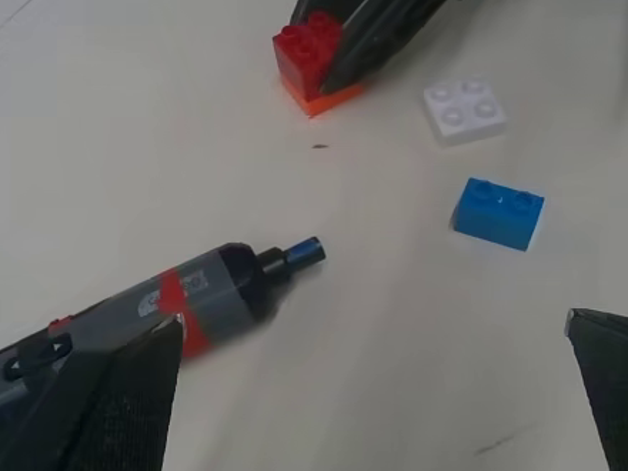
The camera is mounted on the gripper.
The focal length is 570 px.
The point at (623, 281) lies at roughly 0.221 m from the camera.
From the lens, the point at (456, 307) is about 0.224 m away.
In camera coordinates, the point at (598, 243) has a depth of 0.232 m.
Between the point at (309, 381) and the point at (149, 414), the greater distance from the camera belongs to the point at (309, 381).
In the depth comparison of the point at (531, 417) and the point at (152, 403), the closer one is the point at (152, 403).
